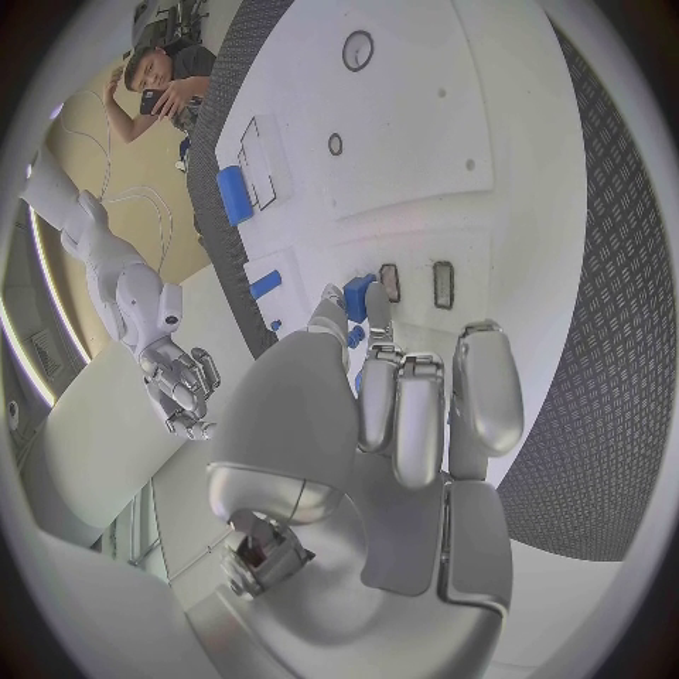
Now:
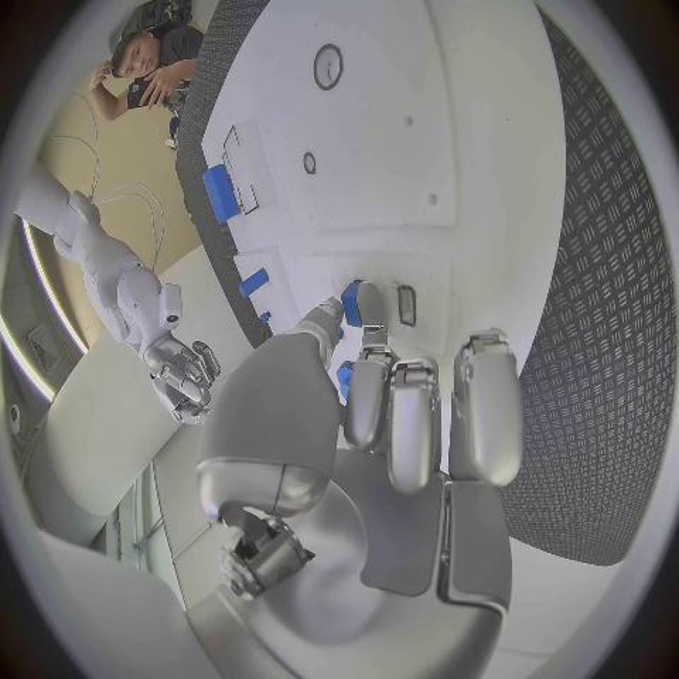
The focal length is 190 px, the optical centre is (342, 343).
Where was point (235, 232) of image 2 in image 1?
[246, 238]
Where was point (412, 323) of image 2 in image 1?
[449, 305]
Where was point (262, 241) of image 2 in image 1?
[275, 242]
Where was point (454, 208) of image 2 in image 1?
[491, 173]
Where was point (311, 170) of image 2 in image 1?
[337, 151]
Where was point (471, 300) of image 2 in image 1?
[511, 272]
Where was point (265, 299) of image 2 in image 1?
[276, 304]
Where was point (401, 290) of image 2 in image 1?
[437, 268]
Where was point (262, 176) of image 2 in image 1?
[281, 167]
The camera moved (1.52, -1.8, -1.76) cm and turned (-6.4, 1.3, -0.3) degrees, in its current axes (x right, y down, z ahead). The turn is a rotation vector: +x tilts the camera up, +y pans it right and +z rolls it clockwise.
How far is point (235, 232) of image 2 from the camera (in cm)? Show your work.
Match in image 1: (246, 238)
Lens distortion: too large to triangulate
Depth ≈ 25.8 cm
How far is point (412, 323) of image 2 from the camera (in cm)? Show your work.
Match in image 1: (449, 305)
Lens distortion: too large to triangulate
Depth ≈ 11.8 cm
